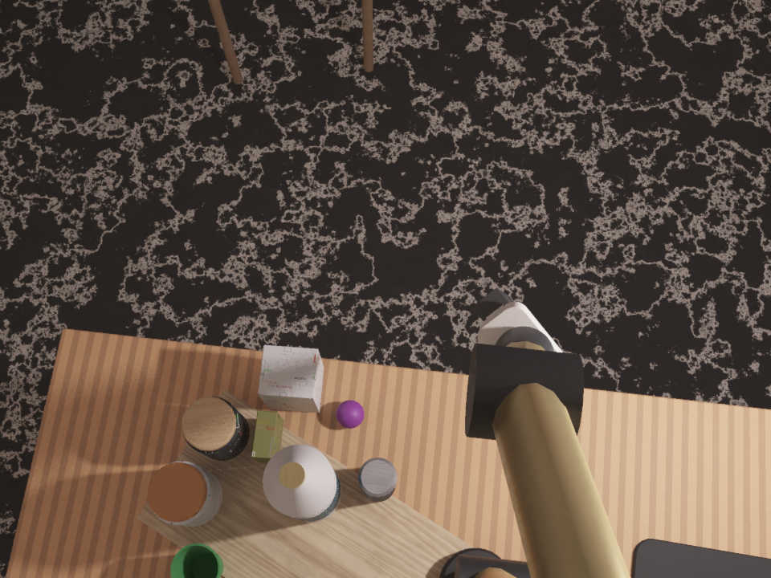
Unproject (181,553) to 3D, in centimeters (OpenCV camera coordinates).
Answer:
(-28.2, 36.6, 120.2)

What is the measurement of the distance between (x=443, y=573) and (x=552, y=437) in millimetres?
673

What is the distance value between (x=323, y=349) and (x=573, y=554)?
177.1cm

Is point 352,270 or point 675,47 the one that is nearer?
point 352,270

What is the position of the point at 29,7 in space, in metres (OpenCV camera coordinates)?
(-1.058, -0.836, 2.580)

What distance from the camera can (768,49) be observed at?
255.0 centimetres

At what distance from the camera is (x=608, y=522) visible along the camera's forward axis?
577mm

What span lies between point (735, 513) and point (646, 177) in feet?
4.34

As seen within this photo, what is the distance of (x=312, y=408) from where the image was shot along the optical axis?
129.5 centimetres

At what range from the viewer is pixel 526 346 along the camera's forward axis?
30.26 inches

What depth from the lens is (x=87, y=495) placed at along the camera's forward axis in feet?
4.26

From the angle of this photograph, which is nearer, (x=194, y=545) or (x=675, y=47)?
(x=194, y=545)

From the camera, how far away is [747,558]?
1.27 metres

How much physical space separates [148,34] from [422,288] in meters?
1.11

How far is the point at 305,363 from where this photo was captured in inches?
48.17

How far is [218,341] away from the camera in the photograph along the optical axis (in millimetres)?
2291

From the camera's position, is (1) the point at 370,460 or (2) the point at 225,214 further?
(2) the point at 225,214
